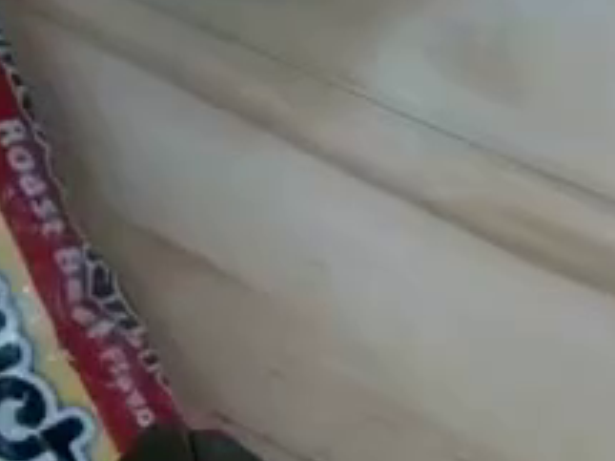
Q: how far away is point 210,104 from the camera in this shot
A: Looks like 0.159 m.
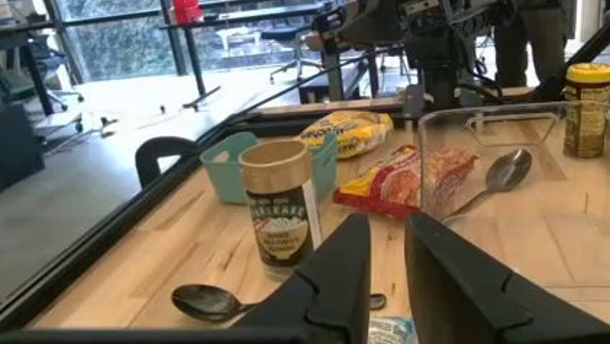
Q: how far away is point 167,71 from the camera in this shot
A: Looks like 4.747 m.
